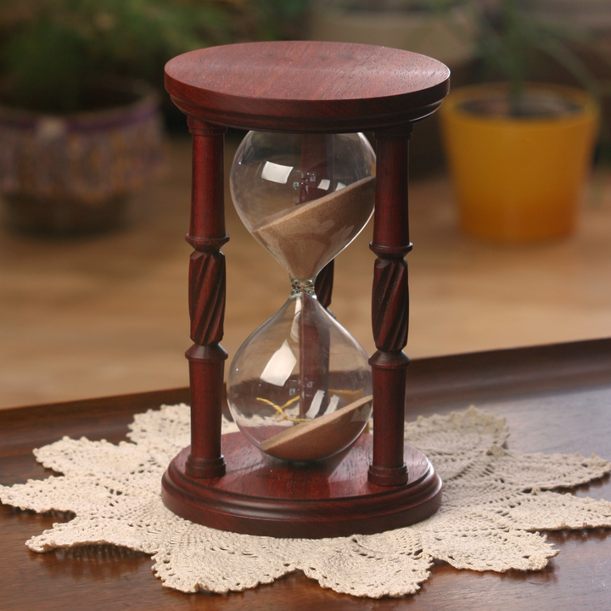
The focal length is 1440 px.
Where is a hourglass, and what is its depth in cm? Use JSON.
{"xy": [301, 340], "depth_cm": 60.5}
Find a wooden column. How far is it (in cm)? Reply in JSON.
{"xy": [205, 299], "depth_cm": 58.1}
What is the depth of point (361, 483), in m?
0.594
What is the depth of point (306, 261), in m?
0.588
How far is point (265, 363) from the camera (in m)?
0.605
